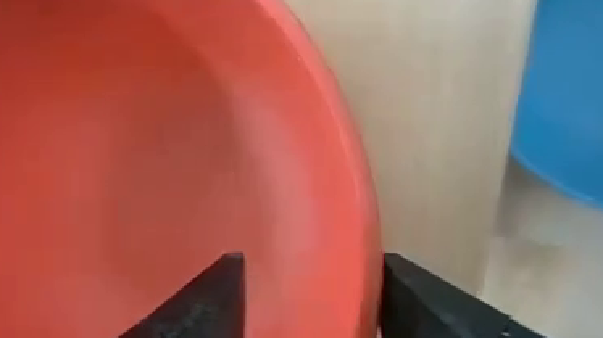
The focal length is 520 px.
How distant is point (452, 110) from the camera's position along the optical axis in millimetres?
158

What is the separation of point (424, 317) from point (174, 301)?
0.039 meters

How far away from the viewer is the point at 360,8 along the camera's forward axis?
0.533 ft

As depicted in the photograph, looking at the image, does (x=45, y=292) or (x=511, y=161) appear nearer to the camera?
(x=45, y=292)

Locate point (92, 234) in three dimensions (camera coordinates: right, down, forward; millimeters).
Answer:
(-72, 22, 174)

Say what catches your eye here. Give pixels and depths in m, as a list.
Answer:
- round red plastic bowl (66, 147): 0.169 m

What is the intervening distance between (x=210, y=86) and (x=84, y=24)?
0.130ft

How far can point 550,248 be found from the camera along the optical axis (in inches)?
11.41

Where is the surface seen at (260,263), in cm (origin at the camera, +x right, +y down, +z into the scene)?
(-1.3, 2.9, 16.0)

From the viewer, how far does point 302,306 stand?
5.46 inches

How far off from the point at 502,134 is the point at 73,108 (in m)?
0.133

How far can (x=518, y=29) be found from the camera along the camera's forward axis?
151mm

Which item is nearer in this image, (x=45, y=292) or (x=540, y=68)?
(x=45, y=292)

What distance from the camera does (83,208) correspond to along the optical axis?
0.173 meters

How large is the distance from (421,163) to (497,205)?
25 millimetres

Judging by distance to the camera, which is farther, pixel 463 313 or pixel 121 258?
pixel 121 258

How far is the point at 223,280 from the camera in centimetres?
8.9

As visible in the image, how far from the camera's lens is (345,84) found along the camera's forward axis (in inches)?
6.51
